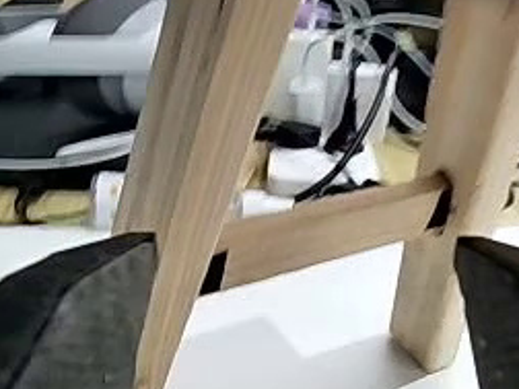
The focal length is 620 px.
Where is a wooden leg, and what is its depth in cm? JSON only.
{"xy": [501, 38], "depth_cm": 23.8}
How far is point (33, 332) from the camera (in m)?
0.065
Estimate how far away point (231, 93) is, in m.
0.150
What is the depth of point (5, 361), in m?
0.061
